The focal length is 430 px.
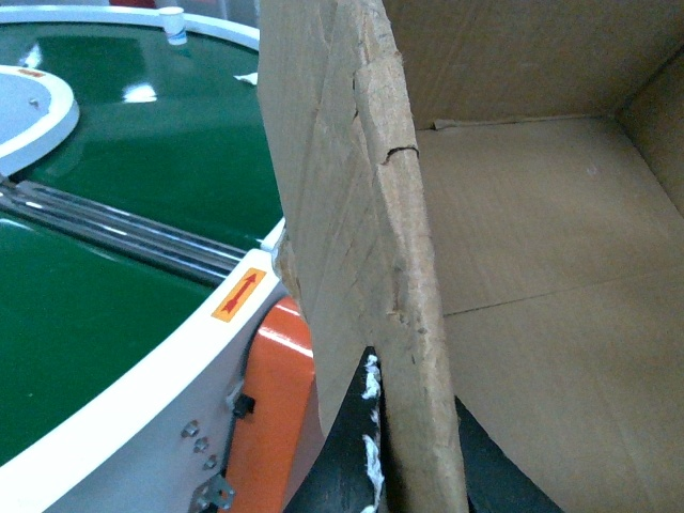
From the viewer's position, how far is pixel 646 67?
340mm

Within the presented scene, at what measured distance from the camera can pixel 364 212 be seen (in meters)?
0.091

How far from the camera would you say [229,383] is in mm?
426

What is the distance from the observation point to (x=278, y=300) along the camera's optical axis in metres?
0.466

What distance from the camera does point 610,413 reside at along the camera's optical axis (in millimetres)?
260

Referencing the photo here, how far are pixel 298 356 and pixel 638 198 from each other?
0.326 m

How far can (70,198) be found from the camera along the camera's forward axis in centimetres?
65.9

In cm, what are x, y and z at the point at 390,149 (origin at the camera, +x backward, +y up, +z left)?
(-7.9, 2.1, -0.7)

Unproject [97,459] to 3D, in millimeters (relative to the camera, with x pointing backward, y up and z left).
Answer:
(-328, -148, 195)

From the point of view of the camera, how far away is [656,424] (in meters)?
0.261

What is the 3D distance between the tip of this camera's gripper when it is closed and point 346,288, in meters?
0.023

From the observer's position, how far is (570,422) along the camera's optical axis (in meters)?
0.252

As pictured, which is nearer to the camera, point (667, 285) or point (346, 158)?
point (346, 158)

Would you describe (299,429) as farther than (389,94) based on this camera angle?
Yes

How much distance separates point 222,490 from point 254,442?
0.216 feet

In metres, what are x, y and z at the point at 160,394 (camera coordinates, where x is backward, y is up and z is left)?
(-0.368, -0.111, 0.164)

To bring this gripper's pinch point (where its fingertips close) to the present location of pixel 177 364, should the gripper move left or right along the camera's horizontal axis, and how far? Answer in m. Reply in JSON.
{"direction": "left", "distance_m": 0.166}

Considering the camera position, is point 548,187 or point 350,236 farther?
point 548,187

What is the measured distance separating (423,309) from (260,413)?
1.346ft

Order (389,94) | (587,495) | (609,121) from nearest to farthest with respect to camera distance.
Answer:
(389,94), (587,495), (609,121)

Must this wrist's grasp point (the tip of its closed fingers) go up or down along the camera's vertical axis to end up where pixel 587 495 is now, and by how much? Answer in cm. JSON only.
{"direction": "down", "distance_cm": 10.3}

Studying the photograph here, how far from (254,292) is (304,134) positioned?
12.59 inches

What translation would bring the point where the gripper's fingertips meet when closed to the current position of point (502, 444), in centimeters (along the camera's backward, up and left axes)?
(-13.9, -7.7, -7.5)

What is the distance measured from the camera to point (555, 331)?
0.280 metres

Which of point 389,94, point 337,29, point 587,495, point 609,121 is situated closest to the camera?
point 389,94

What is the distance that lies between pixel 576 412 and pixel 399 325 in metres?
0.233

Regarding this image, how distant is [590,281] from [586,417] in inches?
3.83
